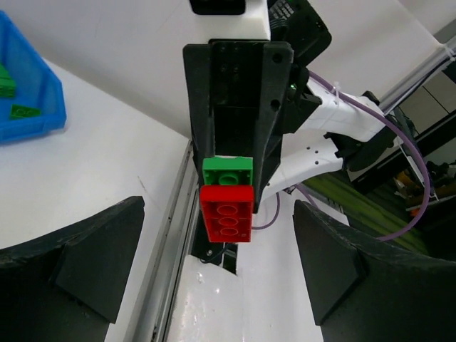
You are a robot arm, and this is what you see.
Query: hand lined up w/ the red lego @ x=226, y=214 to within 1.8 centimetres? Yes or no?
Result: No
